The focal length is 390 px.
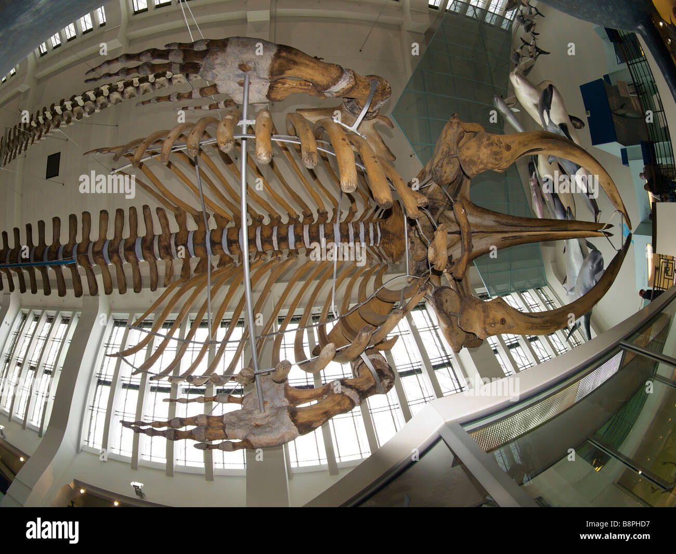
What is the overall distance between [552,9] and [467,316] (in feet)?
25.3

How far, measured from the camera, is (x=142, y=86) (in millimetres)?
4379

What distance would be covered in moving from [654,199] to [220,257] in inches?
264

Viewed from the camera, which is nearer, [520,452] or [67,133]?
[520,452]

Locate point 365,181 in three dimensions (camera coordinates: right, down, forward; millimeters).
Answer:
(347, -1194, 4879)

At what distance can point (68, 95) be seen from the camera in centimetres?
830

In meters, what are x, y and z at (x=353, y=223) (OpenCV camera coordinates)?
(0.18, -0.64, 4.66)

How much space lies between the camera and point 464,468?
2744 mm

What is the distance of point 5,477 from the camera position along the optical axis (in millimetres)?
6289

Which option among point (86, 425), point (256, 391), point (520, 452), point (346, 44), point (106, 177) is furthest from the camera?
point (346, 44)

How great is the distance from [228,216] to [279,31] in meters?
7.52

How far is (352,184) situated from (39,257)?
428 centimetres

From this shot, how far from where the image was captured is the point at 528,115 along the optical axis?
8.61m

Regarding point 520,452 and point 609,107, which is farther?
point 609,107

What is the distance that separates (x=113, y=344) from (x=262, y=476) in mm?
4345

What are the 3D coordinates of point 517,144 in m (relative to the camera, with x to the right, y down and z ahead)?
(1.85, -1.37, 4.04)

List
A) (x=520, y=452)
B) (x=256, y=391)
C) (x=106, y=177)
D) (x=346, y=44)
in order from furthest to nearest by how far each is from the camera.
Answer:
(x=346, y=44) > (x=106, y=177) > (x=256, y=391) > (x=520, y=452)

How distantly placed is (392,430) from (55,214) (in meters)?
8.03

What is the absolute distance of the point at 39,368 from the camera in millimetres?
8094

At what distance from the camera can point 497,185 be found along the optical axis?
7.82m

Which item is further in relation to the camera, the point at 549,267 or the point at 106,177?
the point at 549,267

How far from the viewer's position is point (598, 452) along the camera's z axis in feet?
9.67

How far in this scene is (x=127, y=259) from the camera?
15.5 feet
